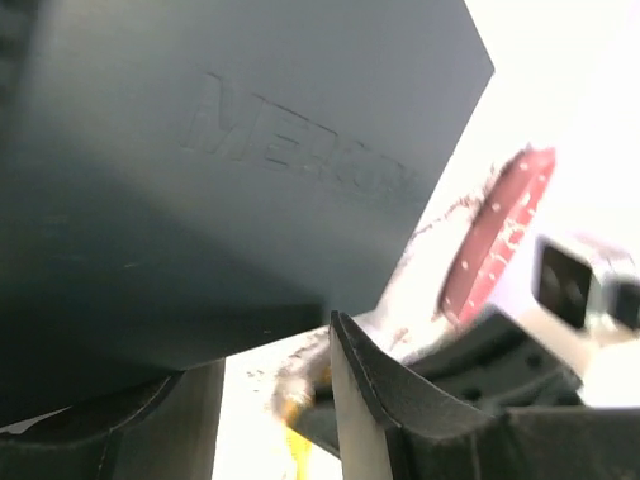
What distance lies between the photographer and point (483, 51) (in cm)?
15.9

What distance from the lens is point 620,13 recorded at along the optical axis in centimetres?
58.1

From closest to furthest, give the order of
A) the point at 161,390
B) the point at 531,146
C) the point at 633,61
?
the point at 161,390, the point at 531,146, the point at 633,61

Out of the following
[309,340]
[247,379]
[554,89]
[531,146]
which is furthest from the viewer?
[531,146]

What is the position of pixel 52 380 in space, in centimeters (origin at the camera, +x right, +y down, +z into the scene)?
(-3.9, 2.1, 7.0)

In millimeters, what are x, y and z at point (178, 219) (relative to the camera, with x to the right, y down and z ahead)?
(-22, -3, 78)

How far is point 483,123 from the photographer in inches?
11.99

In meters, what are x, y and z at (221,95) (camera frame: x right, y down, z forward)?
(-0.015, -0.021, 0.074)

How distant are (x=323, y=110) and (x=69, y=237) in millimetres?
55

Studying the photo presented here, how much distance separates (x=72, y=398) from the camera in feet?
0.24

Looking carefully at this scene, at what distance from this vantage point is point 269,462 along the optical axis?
0.26 metres

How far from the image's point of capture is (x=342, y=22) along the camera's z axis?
91mm

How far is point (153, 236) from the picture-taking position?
75mm

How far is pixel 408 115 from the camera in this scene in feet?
0.44

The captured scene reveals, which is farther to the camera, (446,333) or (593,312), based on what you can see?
(446,333)

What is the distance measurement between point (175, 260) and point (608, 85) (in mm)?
677

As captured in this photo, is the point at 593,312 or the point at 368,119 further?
the point at 593,312

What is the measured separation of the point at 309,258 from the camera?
12.5 cm

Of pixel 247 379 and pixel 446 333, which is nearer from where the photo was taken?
pixel 247 379

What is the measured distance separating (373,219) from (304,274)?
0.109 ft

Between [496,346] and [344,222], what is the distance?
6.11 inches

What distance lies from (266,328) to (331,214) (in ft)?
0.11

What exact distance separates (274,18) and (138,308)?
50mm
